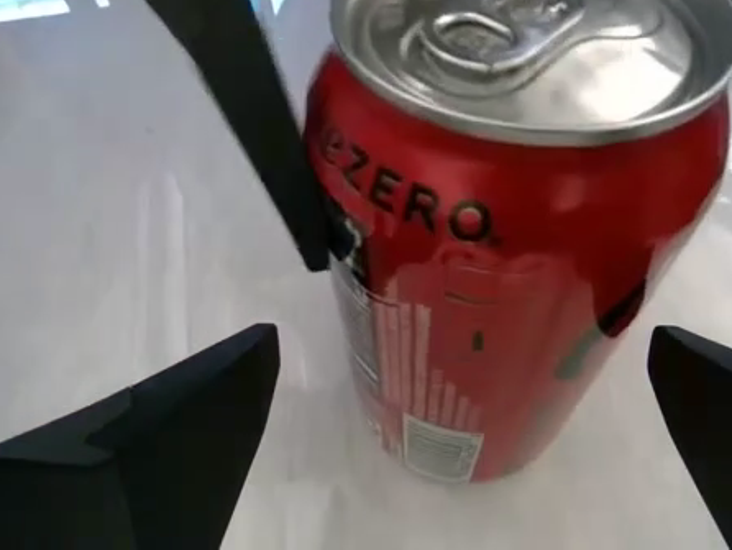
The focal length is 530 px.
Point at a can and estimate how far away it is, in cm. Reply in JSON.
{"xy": [524, 206], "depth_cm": 6.9}
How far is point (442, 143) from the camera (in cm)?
6.9
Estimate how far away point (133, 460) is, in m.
0.06
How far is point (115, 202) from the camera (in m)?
0.22
